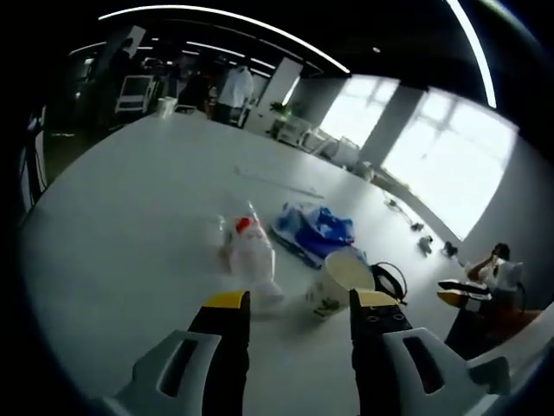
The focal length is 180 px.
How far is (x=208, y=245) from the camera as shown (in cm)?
23.9

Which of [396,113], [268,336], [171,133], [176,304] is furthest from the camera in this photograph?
[396,113]

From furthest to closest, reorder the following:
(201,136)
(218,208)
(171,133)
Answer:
(201,136), (171,133), (218,208)

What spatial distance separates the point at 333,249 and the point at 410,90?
3.486 m

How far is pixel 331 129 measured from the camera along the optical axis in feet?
13.103

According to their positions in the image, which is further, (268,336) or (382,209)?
(382,209)

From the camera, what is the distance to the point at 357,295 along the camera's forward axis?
0.312ft

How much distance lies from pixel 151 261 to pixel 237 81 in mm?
2566

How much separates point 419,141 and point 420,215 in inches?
44.57

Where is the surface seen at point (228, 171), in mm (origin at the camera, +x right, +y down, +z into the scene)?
(-177, -112, 452)

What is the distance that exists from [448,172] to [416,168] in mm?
528

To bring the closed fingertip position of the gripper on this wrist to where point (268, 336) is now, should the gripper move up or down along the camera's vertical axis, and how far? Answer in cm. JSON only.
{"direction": "down", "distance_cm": 8.8}

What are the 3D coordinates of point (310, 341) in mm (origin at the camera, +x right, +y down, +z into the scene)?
(18, 158, 188)

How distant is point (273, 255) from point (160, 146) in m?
0.449

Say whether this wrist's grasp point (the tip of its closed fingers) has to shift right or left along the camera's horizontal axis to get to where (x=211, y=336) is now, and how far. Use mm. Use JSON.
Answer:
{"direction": "left", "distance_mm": 33}

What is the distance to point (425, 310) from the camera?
13.43 inches

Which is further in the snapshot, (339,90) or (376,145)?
(339,90)

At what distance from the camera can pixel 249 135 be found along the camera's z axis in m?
0.896

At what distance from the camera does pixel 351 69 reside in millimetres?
3424

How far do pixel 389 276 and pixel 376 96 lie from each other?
3826 millimetres

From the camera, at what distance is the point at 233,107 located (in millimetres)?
2143

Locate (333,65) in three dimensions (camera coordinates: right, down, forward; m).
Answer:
(1.023, -3.976, 3.665)

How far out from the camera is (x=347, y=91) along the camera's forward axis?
3.619 m

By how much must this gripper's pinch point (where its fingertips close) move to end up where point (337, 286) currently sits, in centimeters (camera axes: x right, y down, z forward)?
(4.7, 2.7, 5.9)

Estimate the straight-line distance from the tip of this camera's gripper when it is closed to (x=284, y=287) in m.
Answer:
0.134

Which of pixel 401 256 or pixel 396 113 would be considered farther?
pixel 396 113

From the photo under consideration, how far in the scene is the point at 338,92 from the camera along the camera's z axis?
390.2 cm
